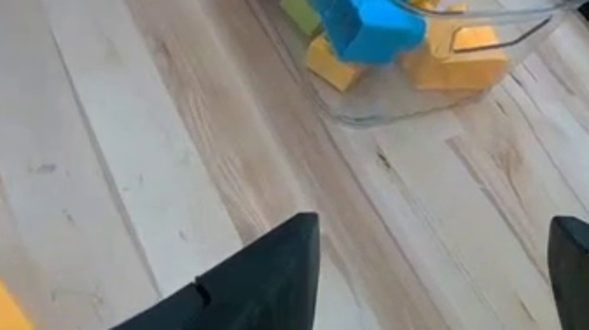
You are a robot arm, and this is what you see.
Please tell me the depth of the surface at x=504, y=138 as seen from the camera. Roughly 384 mm
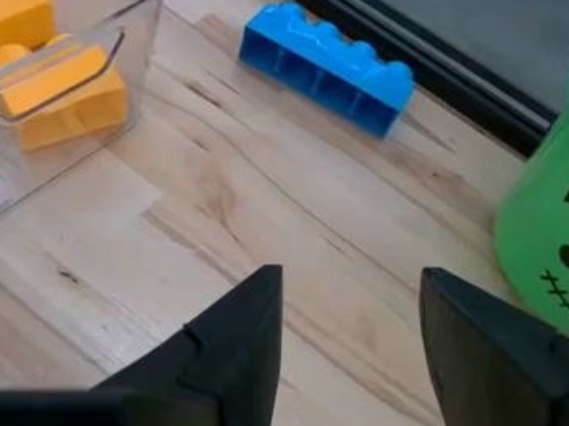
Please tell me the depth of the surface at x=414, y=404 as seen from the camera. Roughly 289 mm
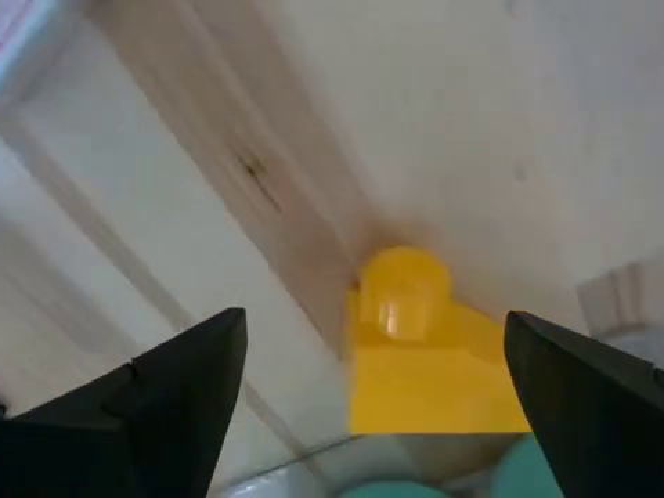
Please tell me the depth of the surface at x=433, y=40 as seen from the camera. Roughly 119 mm
